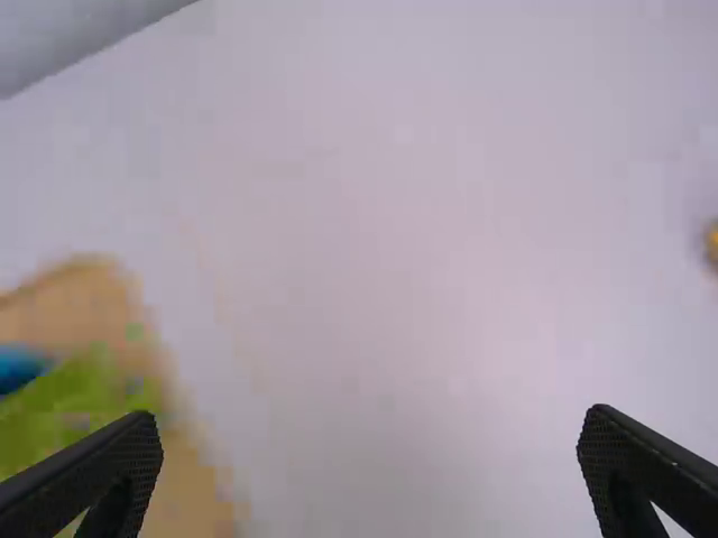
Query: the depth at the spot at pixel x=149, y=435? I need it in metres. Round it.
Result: Approximately 0.09 m.
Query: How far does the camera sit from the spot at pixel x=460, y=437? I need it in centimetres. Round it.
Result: 25 cm, roughly.
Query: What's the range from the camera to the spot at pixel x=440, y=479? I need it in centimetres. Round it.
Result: Close to 24 cm.
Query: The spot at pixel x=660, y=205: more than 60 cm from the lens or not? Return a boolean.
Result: False
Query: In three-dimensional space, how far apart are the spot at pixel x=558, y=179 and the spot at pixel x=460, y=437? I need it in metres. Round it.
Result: Around 0.18 m.
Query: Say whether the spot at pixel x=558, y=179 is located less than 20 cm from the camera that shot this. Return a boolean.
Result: False
